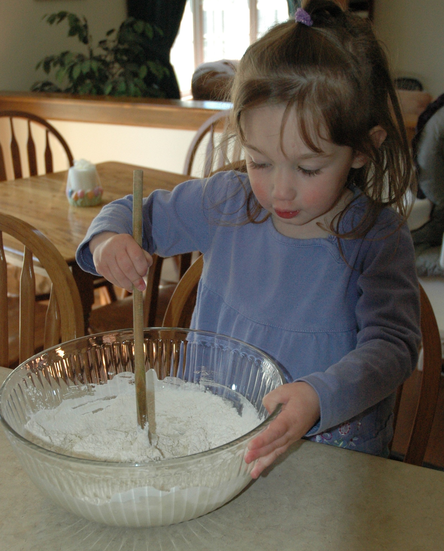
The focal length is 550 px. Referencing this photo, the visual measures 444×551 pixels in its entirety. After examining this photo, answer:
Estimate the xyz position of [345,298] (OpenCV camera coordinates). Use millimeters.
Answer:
(192, 35, 863)

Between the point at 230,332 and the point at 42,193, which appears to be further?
the point at 42,193

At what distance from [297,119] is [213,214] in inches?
12.2

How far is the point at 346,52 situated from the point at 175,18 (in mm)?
4600

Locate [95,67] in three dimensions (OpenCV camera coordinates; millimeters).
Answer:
(-784, -1290, 3430)

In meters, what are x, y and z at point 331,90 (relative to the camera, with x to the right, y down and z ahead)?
(0.14, -0.24, 0.72)

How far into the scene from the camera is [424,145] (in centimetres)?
224

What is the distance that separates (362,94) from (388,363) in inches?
14.1

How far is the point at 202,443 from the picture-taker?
606 mm

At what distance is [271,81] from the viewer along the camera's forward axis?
723mm

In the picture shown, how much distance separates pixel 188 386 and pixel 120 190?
1306mm

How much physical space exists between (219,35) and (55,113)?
377 centimetres

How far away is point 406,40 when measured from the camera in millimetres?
6398

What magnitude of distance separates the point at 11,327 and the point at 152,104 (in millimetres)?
1764

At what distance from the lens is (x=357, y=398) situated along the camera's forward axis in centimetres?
65

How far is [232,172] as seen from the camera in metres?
0.99

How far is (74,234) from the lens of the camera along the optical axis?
1.52 metres

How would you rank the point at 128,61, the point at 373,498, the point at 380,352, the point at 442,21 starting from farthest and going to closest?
1. the point at 442,21
2. the point at 128,61
3. the point at 380,352
4. the point at 373,498

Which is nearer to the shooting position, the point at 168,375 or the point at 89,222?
the point at 168,375

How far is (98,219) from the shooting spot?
2.87 ft

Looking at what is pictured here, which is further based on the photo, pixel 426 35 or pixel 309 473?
pixel 426 35

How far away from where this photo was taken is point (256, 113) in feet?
2.38

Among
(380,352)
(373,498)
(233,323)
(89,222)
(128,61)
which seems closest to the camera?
(373,498)
